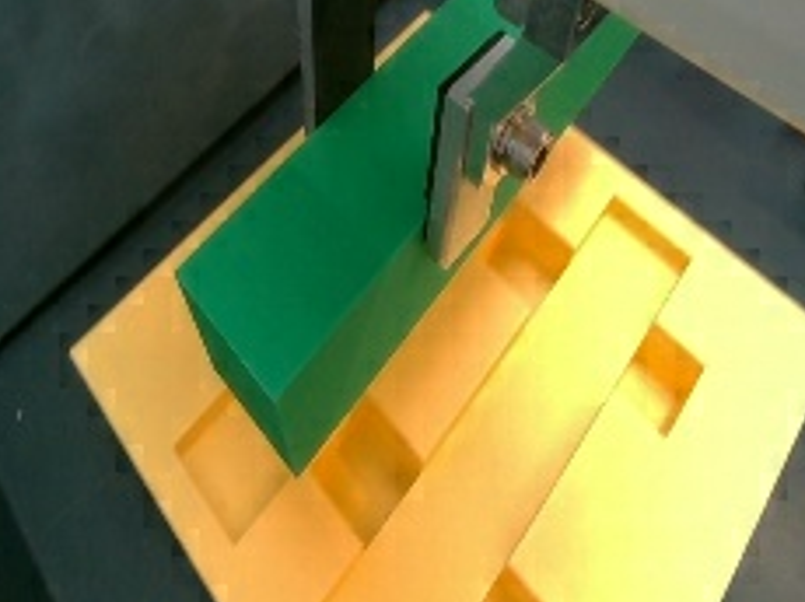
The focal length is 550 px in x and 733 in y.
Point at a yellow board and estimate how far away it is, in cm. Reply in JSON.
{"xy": [544, 509], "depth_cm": 20.1}
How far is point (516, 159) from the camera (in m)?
0.104
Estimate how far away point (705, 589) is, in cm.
18.7
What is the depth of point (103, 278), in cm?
31.3
